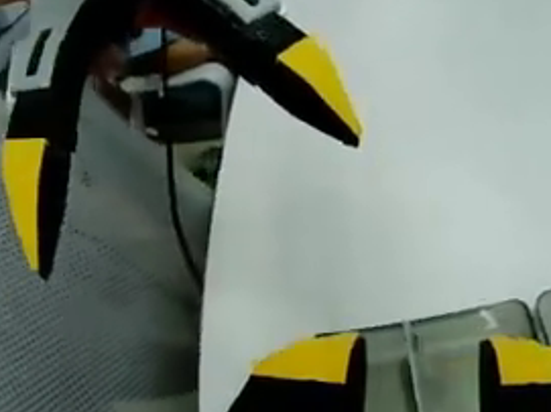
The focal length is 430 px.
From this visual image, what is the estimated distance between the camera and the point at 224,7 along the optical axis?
175 mm

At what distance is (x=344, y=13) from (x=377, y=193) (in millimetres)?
271

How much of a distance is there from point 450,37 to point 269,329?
0.317m

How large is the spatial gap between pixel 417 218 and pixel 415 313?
67 mm

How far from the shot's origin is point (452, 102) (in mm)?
319

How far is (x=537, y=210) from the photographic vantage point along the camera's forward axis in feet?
0.781

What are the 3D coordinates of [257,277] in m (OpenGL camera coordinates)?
(-0.014, -0.048, -0.291)

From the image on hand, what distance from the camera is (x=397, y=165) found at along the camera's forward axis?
0.993 feet

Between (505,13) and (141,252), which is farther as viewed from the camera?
(505,13)

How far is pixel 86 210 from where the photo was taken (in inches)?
10.71

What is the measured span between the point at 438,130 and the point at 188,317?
0.236 meters

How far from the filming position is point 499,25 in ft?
1.182

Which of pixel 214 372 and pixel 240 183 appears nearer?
pixel 214 372

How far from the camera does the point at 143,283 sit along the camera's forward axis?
0.290 meters

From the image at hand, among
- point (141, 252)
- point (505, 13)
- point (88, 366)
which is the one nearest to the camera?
point (88, 366)

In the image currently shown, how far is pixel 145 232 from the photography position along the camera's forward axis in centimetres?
30.3

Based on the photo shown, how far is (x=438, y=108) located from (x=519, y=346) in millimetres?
267

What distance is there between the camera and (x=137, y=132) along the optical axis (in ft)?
1.030

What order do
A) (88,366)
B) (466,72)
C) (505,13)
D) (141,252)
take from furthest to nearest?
(505,13)
(466,72)
(141,252)
(88,366)

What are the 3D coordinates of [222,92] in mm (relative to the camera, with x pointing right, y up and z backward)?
(-110, 215, -822)

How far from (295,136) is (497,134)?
163 millimetres

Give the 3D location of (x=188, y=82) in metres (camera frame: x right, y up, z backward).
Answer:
(-0.184, 0.234, -0.823)

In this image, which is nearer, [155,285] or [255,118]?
[155,285]
